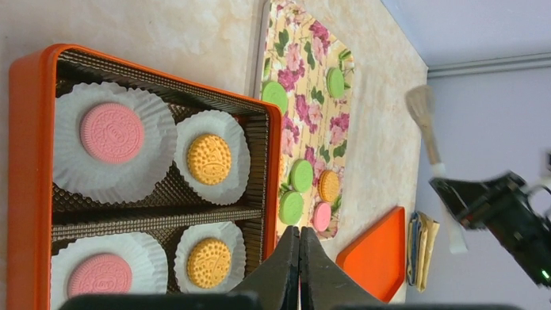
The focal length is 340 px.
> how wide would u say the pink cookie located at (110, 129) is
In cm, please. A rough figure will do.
about 4cm
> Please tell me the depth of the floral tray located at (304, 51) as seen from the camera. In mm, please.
about 460mm
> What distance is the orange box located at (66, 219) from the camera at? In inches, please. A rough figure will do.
about 8in
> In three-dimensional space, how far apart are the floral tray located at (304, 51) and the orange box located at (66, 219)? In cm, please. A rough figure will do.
about 36cm
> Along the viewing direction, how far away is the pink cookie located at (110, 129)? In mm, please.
about 247mm
